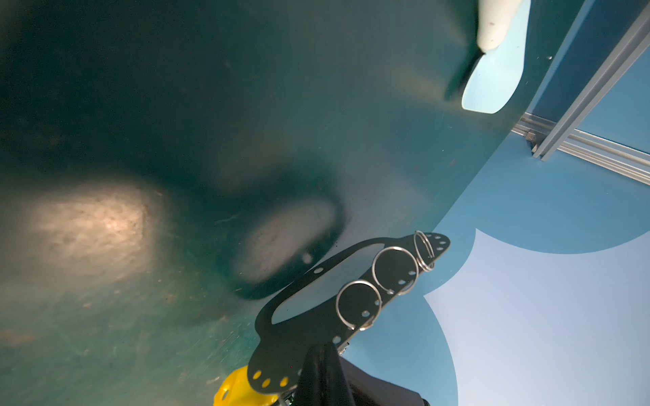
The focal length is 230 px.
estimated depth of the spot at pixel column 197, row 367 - 15 cm
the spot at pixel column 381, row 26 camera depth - 10 cm
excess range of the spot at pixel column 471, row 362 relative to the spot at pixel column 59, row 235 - 48 cm
